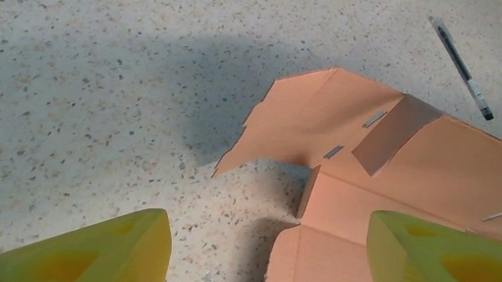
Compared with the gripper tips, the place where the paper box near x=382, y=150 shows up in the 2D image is higher.
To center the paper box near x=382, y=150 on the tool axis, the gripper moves 0.067 m to the right and 0.061 m down.
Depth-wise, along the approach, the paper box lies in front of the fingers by 0.117 m.
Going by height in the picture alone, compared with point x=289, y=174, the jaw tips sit lower.
